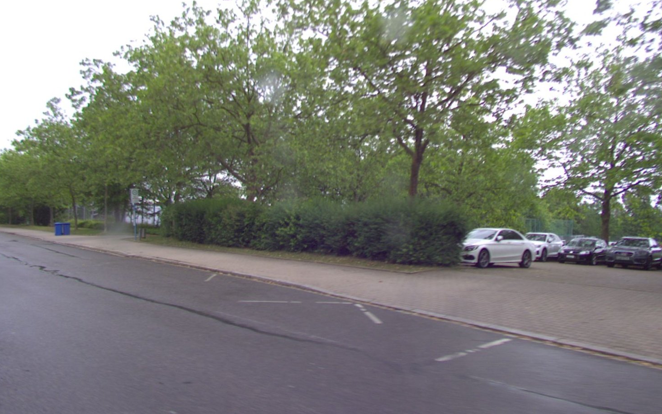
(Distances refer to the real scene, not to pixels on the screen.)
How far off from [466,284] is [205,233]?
16.7 meters

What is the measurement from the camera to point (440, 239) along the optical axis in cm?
1365

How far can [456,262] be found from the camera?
46.2 feet

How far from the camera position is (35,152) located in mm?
50491

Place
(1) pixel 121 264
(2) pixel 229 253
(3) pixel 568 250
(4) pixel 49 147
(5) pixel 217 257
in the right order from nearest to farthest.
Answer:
(1) pixel 121 264, (5) pixel 217 257, (2) pixel 229 253, (3) pixel 568 250, (4) pixel 49 147

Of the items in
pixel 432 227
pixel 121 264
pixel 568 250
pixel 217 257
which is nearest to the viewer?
pixel 432 227

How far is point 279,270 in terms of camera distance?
14.4 meters

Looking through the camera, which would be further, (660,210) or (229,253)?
(660,210)

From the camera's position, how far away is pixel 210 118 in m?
23.2

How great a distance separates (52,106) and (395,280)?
146ft

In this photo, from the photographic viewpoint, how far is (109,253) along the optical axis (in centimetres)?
2198

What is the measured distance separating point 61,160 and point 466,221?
34.9 metres

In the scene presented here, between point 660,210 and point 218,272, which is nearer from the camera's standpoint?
point 218,272

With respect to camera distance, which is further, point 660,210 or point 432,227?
point 660,210

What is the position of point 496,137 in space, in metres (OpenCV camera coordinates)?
(6.12, -2.49, 16.70)

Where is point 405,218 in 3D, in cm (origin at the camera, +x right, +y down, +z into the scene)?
(227, 36, 1378)

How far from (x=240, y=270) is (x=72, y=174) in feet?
121

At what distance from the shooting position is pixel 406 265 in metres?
13.9

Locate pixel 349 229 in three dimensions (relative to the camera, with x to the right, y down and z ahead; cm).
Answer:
(64, 76, 1583)

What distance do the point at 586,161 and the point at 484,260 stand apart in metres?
18.8

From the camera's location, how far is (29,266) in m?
15.1

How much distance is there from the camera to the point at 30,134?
1647 inches

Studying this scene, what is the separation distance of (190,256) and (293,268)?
7.04m
